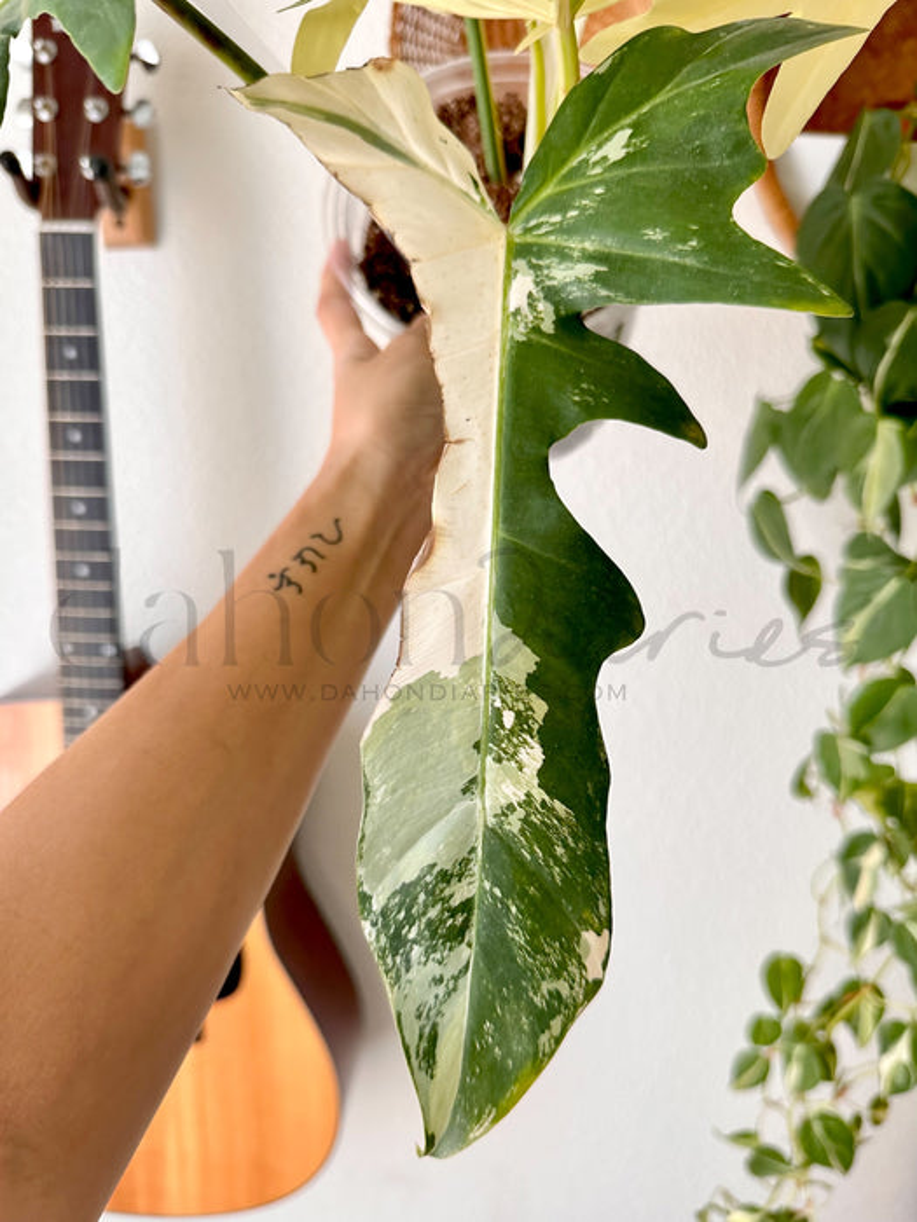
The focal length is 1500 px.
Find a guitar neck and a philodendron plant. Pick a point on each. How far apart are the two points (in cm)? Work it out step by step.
Guitar neck: at (79, 477), depth ≈ 109.6 cm
Philodendron plant: at (510, 536), depth ≈ 54.8 cm
Gap across the image ≈ 30.5 cm
Depth gap = 109.6 − 54.8 = 54.8 cm
Distance = √(gap across the image² + depth gap²) = √(30.5² + 54.8²) = 62.7 cm
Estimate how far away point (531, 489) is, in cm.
54.8
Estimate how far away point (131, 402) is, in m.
1.17
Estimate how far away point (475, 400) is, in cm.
55.0
